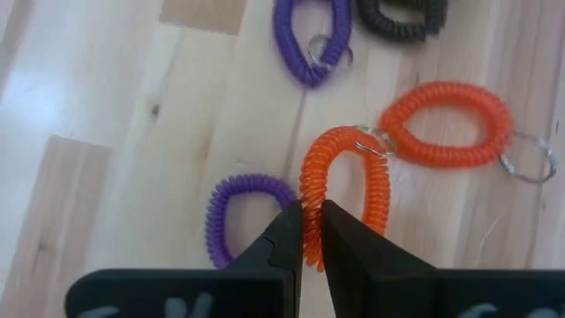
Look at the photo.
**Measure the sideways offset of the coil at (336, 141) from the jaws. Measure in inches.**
Around 0.5 inches right.

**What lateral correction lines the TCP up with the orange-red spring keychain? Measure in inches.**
Roughly 1.3 inches right for the orange-red spring keychain.

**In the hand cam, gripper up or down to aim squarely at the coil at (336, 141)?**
Looks like up.

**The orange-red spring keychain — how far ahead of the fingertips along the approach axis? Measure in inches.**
About 1.5 inches.

